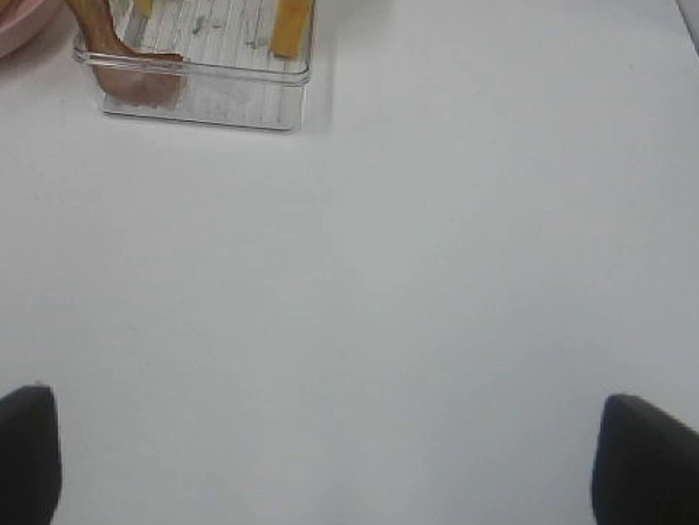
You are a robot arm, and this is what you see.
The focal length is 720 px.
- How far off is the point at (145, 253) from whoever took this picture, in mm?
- 386 millimeters
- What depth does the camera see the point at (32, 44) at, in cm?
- 46.2 centimeters
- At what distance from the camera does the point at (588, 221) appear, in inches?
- 17.1 inches
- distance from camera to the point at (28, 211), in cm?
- 39.2 centimeters
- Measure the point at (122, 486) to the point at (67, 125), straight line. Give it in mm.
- 221 millimeters
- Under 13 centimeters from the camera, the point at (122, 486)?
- No
